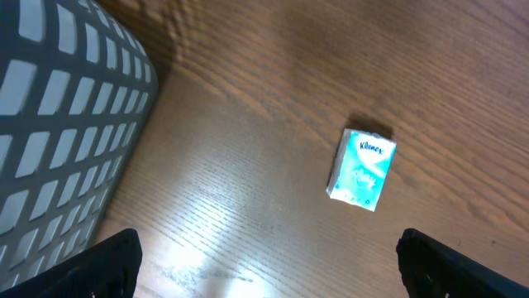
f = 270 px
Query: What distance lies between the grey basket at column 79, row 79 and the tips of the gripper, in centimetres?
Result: 14.2 centimetres
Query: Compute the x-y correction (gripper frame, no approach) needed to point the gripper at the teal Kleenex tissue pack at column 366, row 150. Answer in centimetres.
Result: right 10.1 centimetres and down 4.8 centimetres
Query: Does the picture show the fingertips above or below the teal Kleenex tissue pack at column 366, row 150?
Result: below
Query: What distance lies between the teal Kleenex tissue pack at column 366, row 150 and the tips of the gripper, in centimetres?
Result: 20.7 centimetres
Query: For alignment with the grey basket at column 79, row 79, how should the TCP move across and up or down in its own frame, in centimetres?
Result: left 10.7 centimetres and up 4.1 centimetres
